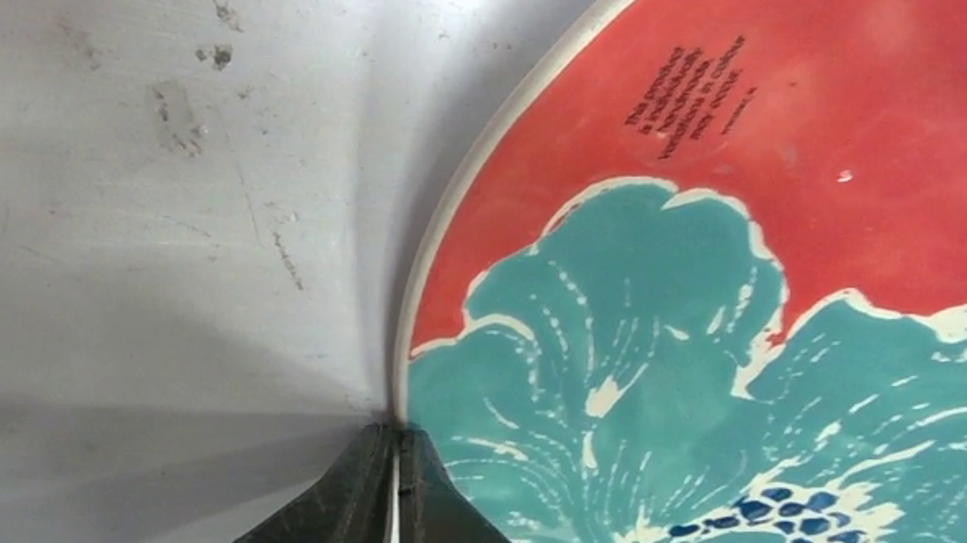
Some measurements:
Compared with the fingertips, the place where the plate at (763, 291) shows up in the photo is higher.
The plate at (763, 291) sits 8cm from the gripper's fingertips.
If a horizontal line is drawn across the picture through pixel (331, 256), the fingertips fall below it.
